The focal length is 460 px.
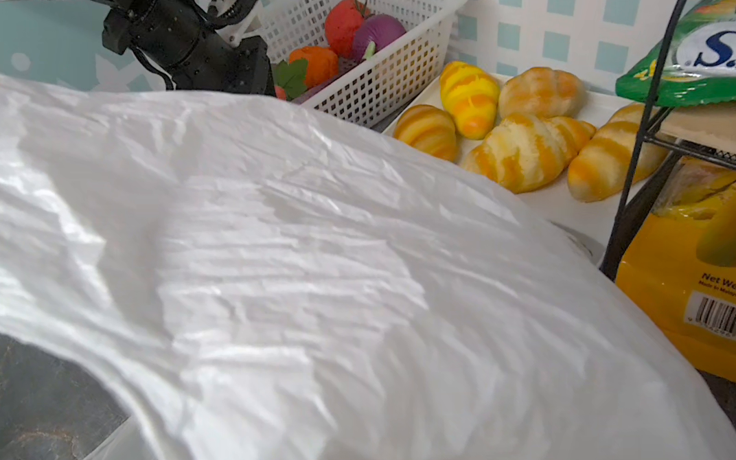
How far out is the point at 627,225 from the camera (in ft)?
1.153

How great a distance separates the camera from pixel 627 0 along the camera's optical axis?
49.0cm

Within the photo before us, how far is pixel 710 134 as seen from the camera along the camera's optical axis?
26.5 cm

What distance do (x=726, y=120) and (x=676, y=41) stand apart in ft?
0.157

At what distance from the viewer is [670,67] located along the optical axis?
27.5 cm

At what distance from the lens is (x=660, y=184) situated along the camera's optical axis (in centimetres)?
36.9

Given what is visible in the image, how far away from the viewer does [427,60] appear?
1.905 ft

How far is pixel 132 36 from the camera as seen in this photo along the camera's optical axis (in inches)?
13.56

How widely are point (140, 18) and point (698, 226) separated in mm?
417

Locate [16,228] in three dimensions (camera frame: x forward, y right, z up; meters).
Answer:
(0.080, -0.068, 0.000)

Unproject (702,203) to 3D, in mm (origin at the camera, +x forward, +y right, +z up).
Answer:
(350, 222, 16)

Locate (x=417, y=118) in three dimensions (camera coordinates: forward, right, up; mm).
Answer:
(518, 49, 113)

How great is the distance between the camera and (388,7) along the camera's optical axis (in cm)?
66.9

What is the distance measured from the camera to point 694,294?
1.021 ft
